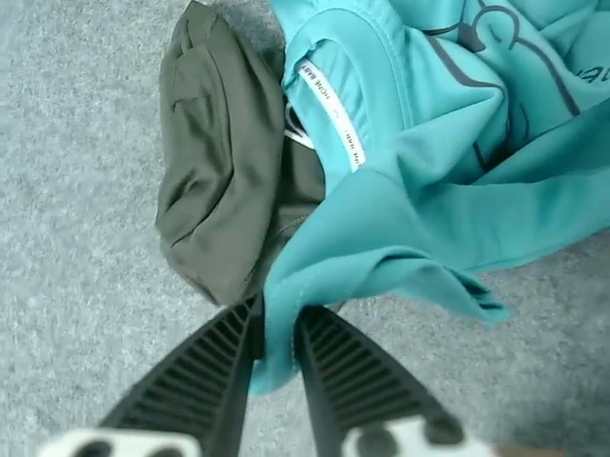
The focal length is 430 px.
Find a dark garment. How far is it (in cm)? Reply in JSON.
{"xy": [242, 185], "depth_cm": 25.2}
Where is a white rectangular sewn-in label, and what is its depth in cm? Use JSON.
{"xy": [315, 78], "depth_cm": 24.7}
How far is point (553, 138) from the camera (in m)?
0.20
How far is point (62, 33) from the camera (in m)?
0.35
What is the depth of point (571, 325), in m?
0.24
